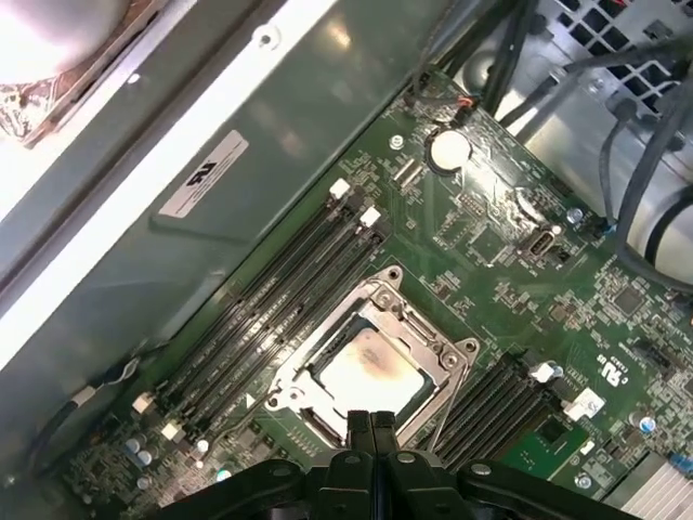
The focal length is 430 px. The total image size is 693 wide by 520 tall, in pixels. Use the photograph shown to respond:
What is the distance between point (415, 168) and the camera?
0.226m

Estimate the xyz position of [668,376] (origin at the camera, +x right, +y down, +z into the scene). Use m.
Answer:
(0.170, 0.058, 0.222)

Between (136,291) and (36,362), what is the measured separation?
3.5 centimetres

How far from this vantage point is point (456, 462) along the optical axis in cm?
22.5

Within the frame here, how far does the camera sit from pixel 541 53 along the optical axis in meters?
0.241

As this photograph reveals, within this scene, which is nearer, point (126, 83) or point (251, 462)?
point (126, 83)

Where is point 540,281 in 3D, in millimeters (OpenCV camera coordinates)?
(104, 9, 225)

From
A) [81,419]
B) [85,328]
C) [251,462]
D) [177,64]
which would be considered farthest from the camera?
[251,462]

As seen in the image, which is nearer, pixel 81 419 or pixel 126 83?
pixel 126 83

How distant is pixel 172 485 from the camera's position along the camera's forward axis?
0.232 m

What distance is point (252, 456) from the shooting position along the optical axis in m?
0.229

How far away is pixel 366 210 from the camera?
0.212 meters

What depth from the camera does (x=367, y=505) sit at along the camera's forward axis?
0.295ft

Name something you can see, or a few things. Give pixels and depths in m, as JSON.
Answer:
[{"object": "silver cpu cover", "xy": [418, 324], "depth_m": 0.221}]

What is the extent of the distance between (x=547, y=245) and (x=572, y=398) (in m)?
0.083

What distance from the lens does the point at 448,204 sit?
0.742 feet

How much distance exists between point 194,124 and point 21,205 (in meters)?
0.036
